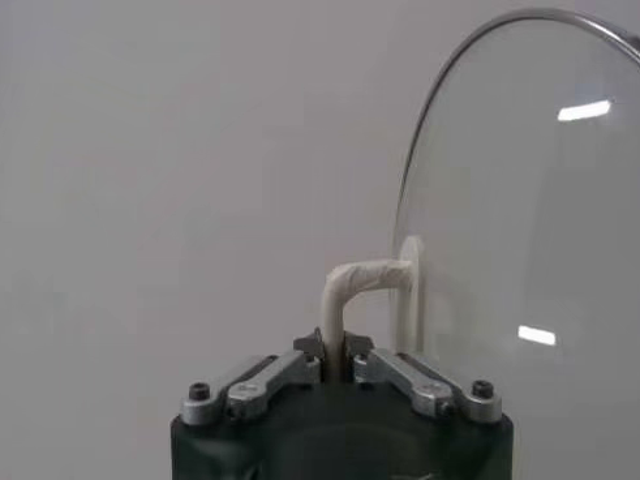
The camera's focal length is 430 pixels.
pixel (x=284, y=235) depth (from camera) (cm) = 52.8
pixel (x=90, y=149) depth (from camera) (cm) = 59.7
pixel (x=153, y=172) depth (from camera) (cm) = 57.1
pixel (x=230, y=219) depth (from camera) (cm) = 54.3
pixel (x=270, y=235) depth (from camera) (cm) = 53.2
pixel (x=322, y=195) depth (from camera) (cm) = 51.9
